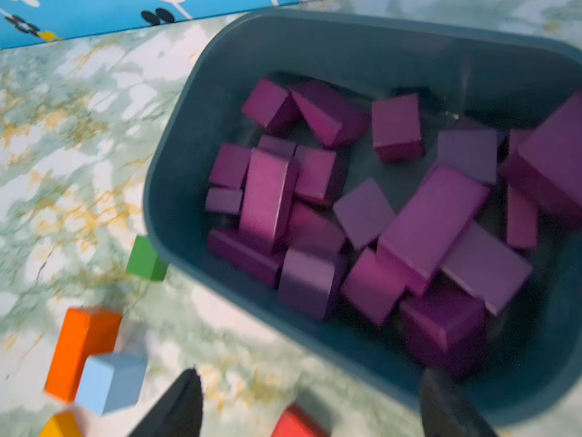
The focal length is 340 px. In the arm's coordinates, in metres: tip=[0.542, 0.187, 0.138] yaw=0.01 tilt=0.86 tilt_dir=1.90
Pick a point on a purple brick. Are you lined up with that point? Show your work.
Purple brick: pixel (362, 210)
Going straight down, the gripper lands at: (351, 364)
Gap right in the picture ≈ 0.004 m
Gap up in the picture ≈ 0.073 m
Picture right, in the arm's axes = (cos(yaw), sin(yaw)) = (cos(0.01), sin(0.01)) = (1.000, 0.010)
Picture up, in the arm's axes = (-sin(yaw), cos(yaw)) = (-0.010, 1.000)
Move = gap right × picture right + gap up × picture up = 0.004 × (1.000, 0.010) + 0.073 × (-0.010, 1.000) = (0.003, 0.073) m
Target = tip + move = (0.542, 0.187) + (0.003, 0.073) = (0.545, 0.260) m
Length of the move = √(0.003² + 0.073²) = 0.073 m
Lined up (within 0.02 m)? 0.073 ≥ 0.02, so no
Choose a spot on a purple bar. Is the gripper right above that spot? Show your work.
Purple bar: pixel (489, 270)
Going straight down, the gripper lands at: (351, 364)
Gap right in the picture ≈ 0.064 m
Gap up in the picture ≈ 0.039 m
Picture right, in the arm's axes = (cos(yaw), sin(yaw)) = (cos(0.01), sin(0.01)) = (1.000, 0.010)
Picture up, in the arm's axes = (-sin(yaw), cos(yaw)) = (-0.010, 1.000)
Move = gap right × picture right + gap up × picture up = 0.064 × (1.000, 0.010) + 0.039 × (-0.010, 1.000) = (0.064, 0.040) m
Target = tip + move = (0.542, 0.187) + (0.064, 0.040) = (0.606, 0.227) m
Length of the move = √(0.064² + 0.040²) = 0.075 m
Lined up (within 0.02 m)? 0.075 ≥ 0.02, so no
